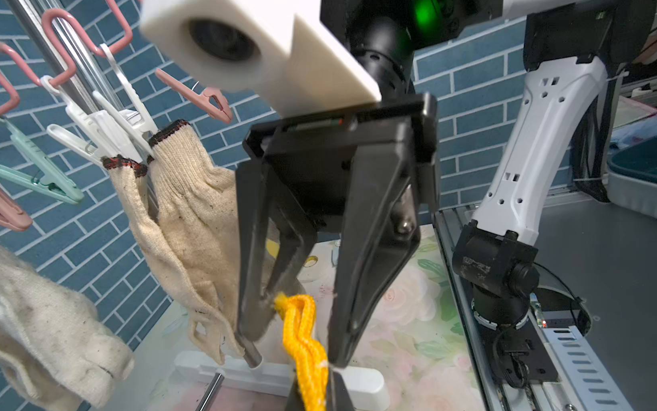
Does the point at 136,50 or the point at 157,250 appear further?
the point at 136,50

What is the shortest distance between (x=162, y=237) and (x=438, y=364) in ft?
1.269

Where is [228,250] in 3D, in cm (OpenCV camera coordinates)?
(-9.8, 4.2, 25.5)

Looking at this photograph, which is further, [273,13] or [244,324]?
[244,324]

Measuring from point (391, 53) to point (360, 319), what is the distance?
139mm

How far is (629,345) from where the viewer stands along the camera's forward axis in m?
0.341

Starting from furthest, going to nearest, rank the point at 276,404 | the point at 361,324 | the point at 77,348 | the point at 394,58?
the point at 276,404 > the point at 77,348 > the point at 394,58 > the point at 361,324

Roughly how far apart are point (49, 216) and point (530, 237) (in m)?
0.837

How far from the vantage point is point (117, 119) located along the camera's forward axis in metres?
0.222

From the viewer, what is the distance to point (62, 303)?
0.252 m

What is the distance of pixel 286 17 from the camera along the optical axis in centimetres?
7.1

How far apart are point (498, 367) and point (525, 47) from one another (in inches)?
14.44

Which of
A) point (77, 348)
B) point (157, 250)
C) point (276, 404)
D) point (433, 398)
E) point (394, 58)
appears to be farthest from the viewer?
point (276, 404)

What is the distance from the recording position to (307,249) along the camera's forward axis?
140mm

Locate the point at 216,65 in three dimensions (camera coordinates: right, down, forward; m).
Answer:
(-0.033, -0.038, 0.080)

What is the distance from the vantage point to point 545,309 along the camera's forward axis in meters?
0.406

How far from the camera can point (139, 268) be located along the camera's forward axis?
0.679 m

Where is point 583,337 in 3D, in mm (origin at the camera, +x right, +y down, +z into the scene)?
(336, 164, 360)

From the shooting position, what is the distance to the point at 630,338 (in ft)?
1.140

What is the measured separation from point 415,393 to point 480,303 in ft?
0.491

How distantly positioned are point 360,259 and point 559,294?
1.593 feet

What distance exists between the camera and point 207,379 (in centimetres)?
43.8

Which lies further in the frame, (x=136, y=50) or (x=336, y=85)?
(x=136, y=50)
